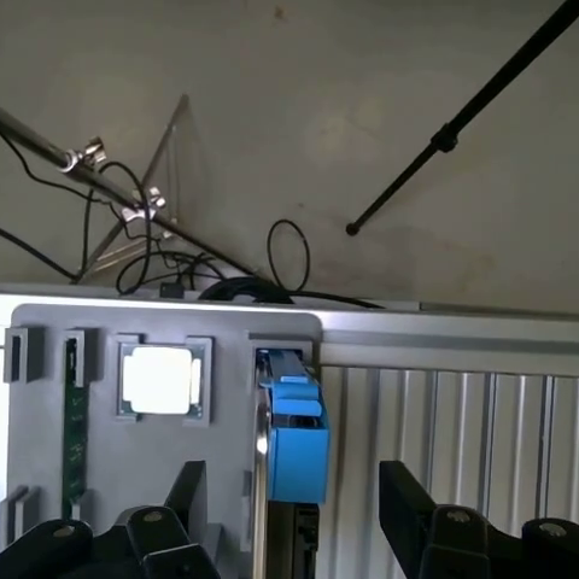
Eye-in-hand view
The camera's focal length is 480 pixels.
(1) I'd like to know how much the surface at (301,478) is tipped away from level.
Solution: 2°.
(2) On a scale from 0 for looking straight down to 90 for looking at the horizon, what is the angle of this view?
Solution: 3°.
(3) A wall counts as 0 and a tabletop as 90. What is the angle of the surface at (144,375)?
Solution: 88°.
